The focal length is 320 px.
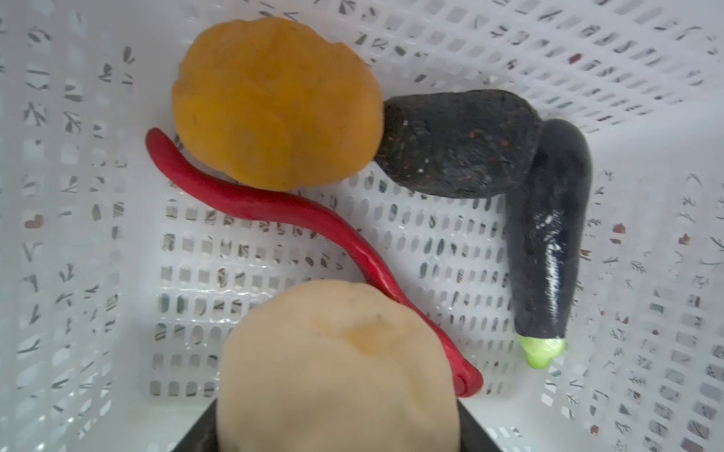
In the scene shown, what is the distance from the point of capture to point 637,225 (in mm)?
216

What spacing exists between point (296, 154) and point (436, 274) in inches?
5.45

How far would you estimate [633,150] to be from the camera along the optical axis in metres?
0.218

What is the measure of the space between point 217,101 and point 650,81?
7.91 inches

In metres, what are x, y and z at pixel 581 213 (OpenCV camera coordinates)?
(0.125, -0.007, 0.195)

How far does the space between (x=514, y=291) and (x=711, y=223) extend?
0.103 m

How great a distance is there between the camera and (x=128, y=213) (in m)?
0.148

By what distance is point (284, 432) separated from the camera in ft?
0.217

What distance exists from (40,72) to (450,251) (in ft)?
0.711

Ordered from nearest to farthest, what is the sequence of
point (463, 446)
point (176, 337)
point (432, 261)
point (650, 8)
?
1. point (463, 446)
2. point (650, 8)
3. point (176, 337)
4. point (432, 261)

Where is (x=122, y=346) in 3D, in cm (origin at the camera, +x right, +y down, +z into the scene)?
(-12.5, 5.9, 15.6)

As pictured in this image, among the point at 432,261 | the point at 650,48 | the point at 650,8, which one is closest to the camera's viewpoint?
the point at 650,8

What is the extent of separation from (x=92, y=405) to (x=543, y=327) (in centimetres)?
26.2

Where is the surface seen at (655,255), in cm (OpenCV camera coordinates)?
(17.6, 1.7, 20.8)

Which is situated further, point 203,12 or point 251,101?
point 203,12

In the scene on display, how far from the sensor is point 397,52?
154 mm

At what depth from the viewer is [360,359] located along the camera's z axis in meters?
0.075

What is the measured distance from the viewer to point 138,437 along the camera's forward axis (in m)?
0.158

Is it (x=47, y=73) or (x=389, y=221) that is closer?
(x=47, y=73)

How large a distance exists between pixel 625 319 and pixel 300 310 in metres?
0.230

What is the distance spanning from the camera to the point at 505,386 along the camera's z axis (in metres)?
0.260

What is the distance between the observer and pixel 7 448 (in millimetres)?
102

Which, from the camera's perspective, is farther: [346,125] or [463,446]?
[346,125]
